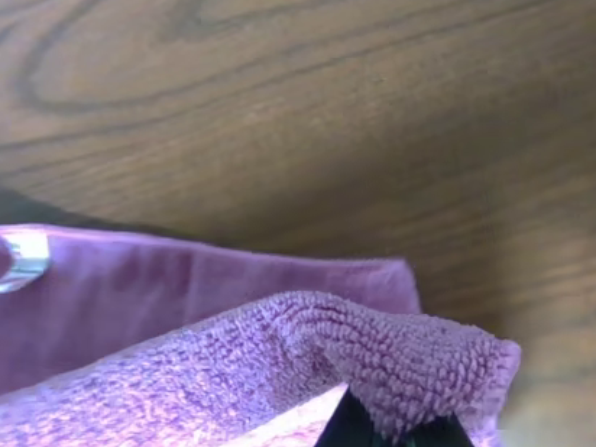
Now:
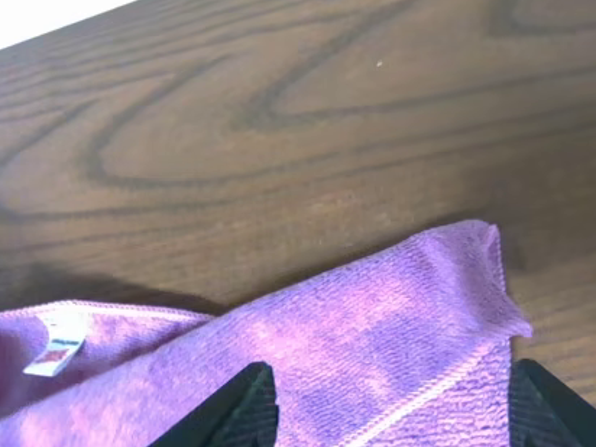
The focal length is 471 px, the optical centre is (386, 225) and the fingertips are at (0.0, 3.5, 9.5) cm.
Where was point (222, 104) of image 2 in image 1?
[147, 15]
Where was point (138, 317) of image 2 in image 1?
[99, 241]
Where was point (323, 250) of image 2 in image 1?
[256, 164]
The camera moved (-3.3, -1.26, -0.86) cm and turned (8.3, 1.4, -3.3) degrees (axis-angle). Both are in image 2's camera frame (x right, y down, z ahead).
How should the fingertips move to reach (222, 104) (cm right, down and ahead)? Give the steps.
Same point in image 1: (147, 15)
Lens distortion: small
With the camera's turn undone = (147, 15) rotated by (-8.3, -1.4, 3.3) degrees = (156, 77)
Parallax in x = 156 - 222 = -66 px
Pixels from centre = 156 - 386 = -230 px
Depth = (focal length * move right - pixels from centre * move ahead) / parallax = (471 * (-3.3) - (-230) * (-0.86)) / (-66) = (-1554.3 - 197.8) / (-66) = -1752.1 / (-66) = 26.5 cm
Right of the camera = (x - centre x) * depth / focal length = (222 - 386) * 26.5 / 471 = -9.2 cm
Down from the camera = (y - centre y) * depth / focal length = (104 - 225) * 26.5 / 471 = -6.8 cm
Offset = (right, down, depth) - fingertips = (-9.2, -6.8, 26.5) - (0.0, 3.5, 9.5) = (-9.2, -10.3, 17.0) cm
Between the fingers? no
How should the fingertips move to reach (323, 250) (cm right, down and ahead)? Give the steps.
Same point in image 1: (256, 164)
Lens distortion: small
With the camera's turn undone = (256, 164) rotated by (-8.3, -1.4, 3.3) degrees = (247, 225)
Parallax in x = 247 - 323 = -76 px
Pixels from centre = 247 - 386 = -139 px
Depth = (focal length * move right - pixels from centre * move ahead) / parallax = (471 * (-3.3) - (-139) * (-0.86)) / (-76) = (-1554.3 - 119.54) / (-76) = -1673.84 / (-76) = 22.0 cm
Right of the camera = (x - centre x) * depth / focal length = (323 - 386) * 22.0 / 471 = -2.9 cm
Down from the camera = (y - centre y) * depth / focal length = (250 - 225) * 22.0 / 471 = 1.2 cm
Offset = (right, down, depth) - fingertips = (-2.9, 1.2, 22.0) - (0.0, 3.5, 9.5) = (-2.9, -2.3, 12.5) cm
Between the fingers? no
